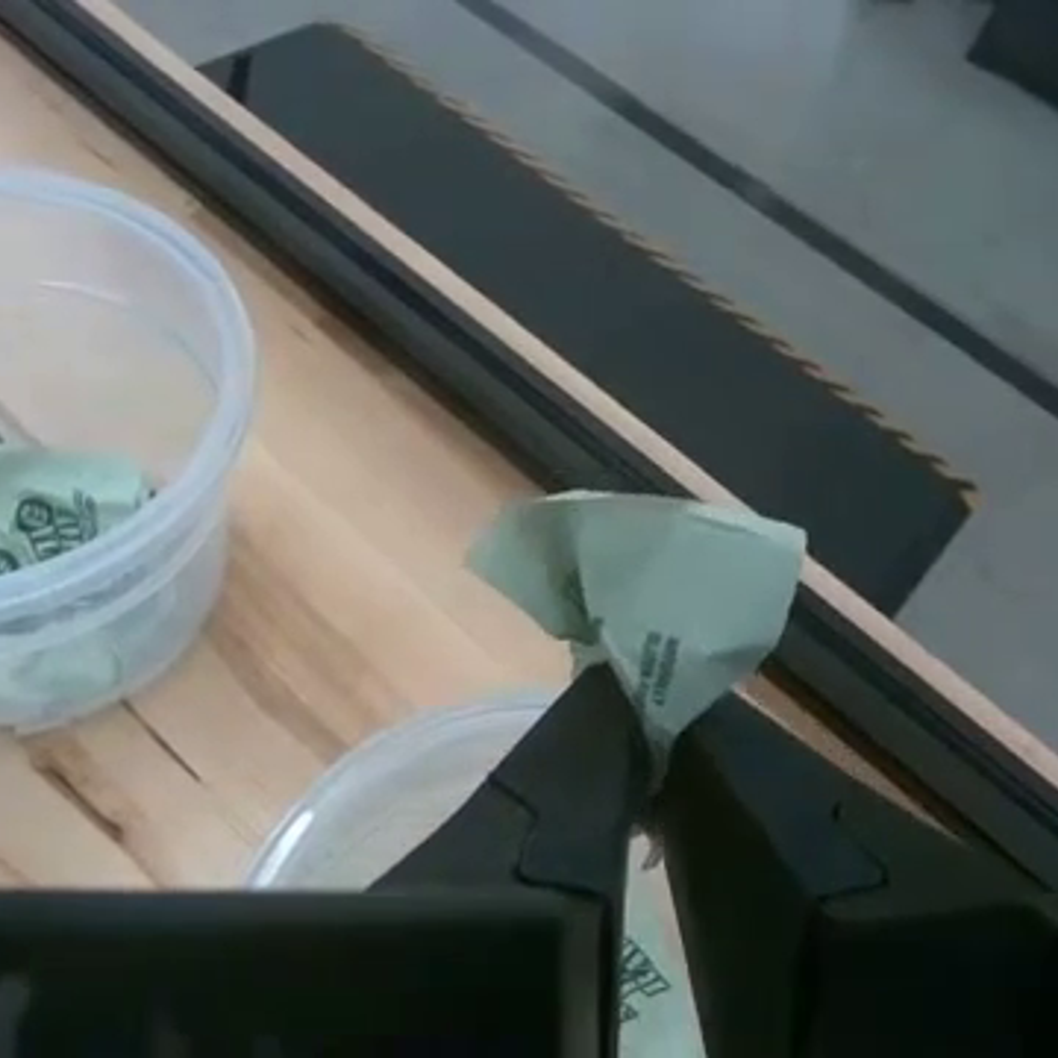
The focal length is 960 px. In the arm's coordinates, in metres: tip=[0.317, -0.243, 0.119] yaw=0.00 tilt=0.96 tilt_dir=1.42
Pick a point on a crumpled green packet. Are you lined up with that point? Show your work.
Crumpled green packet: pixel (642, 601)
Going straight down, the gripper lands at: (640, 695)
Offset right in the image ≈ -0.005 m
Offset up in the image ≈ 0.001 m
Image right, in the arm's axes = (cos(yaw), sin(yaw)) = (cos(0.00), sin(0.00)) = (1.000, 0.000)
Image up, in the arm's axes = (-sin(yaw), cos(yaw)) = (0.000, 1.000)
Move = offset right * image right + offset up * image up = -0.005 * (1.000, 0.000) + 0.001 * (0.000, 1.000) = (-0.005, 0.001) m
Goal = tip + move = (0.317, -0.243) + (-0.005, 0.001) = (0.312, -0.242) m
Distance to move = sqrt((-0.005)^2 + 0.001^2) = 0.005 m
Lined up (within 0.02 m)? 0.005 < 0.02, so yes
